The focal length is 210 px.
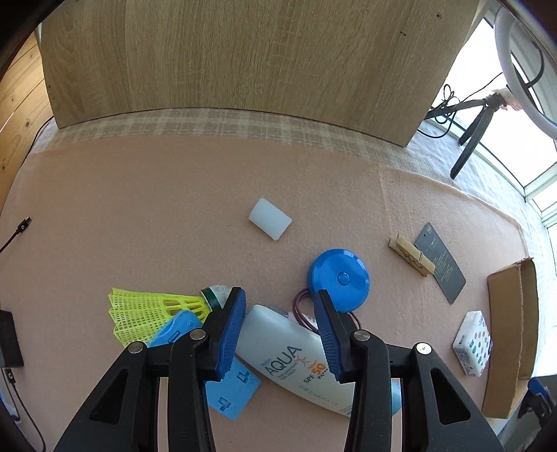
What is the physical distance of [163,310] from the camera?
0.098m

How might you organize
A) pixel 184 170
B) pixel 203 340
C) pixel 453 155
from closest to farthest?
1. pixel 203 340
2. pixel 184 170
3. pixel 453 155

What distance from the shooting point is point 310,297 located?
0.157 meters

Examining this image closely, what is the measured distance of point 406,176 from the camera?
0.229m

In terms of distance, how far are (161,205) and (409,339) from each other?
10.00 inches

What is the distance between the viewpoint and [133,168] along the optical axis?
0.168m

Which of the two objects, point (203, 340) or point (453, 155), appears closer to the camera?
point (203, 340)

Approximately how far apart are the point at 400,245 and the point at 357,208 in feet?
0.180

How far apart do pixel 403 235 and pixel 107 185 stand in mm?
305

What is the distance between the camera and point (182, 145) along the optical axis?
0.611 feet

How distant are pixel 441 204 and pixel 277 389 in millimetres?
290

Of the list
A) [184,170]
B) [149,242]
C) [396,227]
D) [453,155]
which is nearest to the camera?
[149,242]

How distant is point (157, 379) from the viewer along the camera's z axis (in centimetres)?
6.1

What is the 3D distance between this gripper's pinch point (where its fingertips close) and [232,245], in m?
0.054

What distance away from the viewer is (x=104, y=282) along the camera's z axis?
0.128m

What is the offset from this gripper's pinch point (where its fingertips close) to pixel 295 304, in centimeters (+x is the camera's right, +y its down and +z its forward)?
(1.2, 1.4, 1.9)

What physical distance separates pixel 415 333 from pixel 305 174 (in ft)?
0.622

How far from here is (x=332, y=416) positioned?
0.406 ft

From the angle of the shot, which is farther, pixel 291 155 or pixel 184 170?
pixel 291 155

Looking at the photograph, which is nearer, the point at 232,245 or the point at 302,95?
the point at 232,245

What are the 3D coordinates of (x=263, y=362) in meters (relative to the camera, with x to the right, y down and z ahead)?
(-0.010, 0.072, 0.108)

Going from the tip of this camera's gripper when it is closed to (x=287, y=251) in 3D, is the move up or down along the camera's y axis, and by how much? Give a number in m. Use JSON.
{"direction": "up", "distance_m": 0.023}

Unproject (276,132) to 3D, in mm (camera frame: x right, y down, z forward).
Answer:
(-3, -114, 214)

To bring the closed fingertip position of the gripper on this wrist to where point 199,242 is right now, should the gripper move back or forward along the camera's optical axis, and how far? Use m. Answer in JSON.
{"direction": "forward", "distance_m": 0.026}

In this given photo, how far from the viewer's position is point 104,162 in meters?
0.164

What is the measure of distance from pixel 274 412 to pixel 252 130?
0.262 meters

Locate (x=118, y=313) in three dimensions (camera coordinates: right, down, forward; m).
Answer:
(-0.082, 0.038, 0.081)
